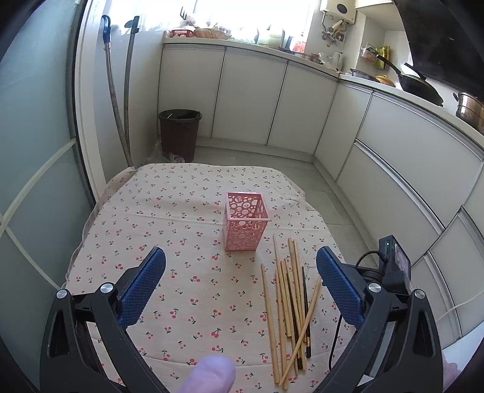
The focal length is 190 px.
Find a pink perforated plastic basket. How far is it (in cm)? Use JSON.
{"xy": [239, 232], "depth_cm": 34.0}
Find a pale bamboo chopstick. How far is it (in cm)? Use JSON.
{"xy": [264, 280], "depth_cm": 33.2}
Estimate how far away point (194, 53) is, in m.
0.869
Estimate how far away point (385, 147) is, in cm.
68.7
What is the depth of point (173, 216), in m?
0.420
